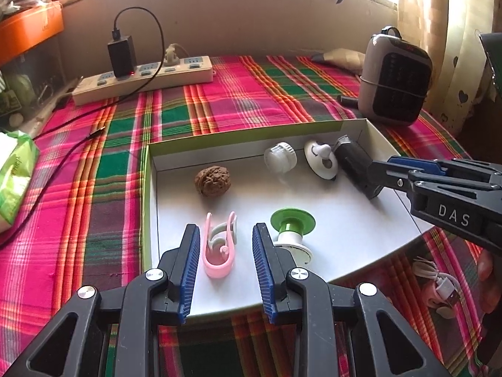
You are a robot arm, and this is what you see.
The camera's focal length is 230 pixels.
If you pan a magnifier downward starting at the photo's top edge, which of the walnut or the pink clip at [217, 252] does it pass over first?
the walnut
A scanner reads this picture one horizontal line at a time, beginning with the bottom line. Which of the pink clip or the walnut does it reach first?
the pink clip
